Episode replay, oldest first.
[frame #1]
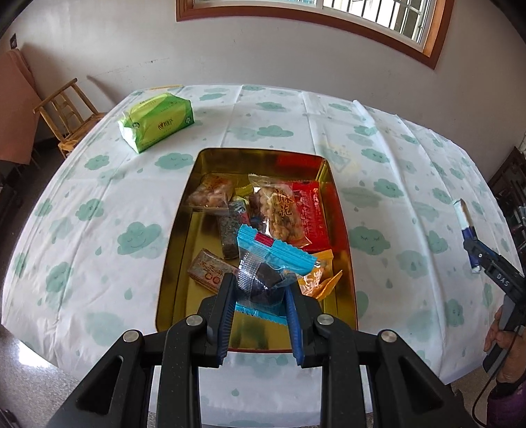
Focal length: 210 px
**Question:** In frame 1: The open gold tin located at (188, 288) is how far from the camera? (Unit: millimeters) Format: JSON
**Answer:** {"result_mm": 212}

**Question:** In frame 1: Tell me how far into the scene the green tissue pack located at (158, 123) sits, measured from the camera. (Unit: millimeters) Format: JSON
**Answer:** {"result_mm": 333}

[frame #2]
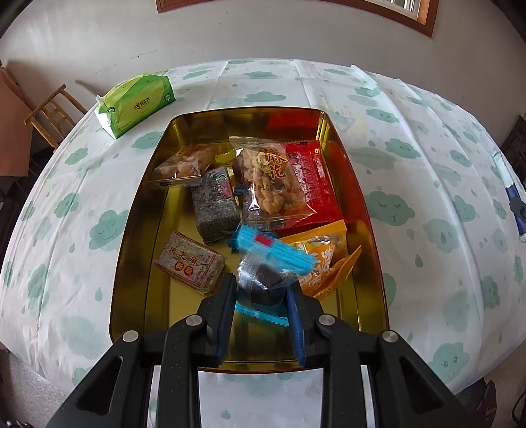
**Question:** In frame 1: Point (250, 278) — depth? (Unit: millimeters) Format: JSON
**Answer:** {"result_mm": 108}

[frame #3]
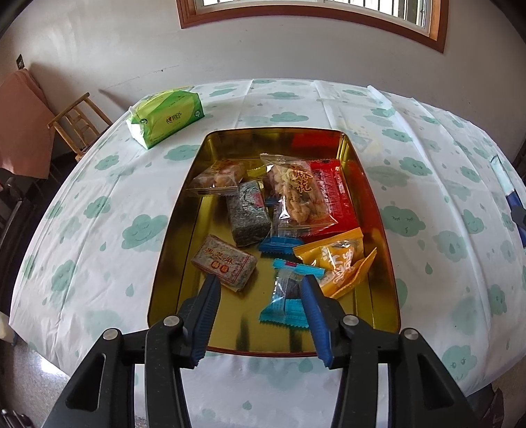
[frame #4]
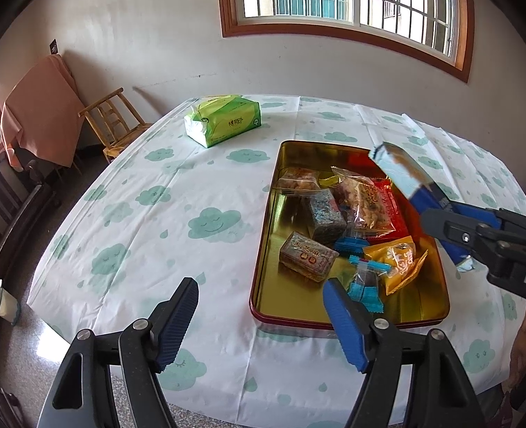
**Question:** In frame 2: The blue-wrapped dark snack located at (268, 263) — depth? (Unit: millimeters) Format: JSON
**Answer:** {"result_mm": 110}

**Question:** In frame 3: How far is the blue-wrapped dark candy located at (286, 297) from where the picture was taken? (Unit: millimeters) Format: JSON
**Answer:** {"result_mm": 150}

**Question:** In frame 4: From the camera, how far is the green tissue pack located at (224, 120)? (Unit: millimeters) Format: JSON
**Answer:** {"result_mm": 369}

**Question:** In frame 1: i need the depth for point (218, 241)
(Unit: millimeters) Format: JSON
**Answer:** {"result_mm": 250}

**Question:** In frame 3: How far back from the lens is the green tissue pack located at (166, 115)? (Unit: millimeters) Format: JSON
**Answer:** {"result_mm": 328}

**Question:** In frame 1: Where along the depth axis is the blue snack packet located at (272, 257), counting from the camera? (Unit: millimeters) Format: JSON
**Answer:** {"result_mm": 113}

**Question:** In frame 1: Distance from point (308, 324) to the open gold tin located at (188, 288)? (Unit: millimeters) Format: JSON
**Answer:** {"result_mm": 174}

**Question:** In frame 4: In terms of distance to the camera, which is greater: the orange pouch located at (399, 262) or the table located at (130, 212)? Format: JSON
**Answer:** {"result": "table"}

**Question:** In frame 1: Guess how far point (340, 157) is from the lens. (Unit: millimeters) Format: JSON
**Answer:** {"result_mm": 369}

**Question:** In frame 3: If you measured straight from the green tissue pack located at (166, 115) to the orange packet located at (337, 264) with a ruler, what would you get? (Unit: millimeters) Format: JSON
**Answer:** {"result_mm": 360}

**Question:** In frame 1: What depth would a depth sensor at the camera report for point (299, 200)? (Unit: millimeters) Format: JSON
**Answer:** {"result_mm": 279}

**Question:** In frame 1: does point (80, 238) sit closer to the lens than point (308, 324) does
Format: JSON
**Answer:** {"result": false}

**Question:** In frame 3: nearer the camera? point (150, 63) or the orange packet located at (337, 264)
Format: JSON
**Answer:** {"result": "orange packet located at (337, 264)"}

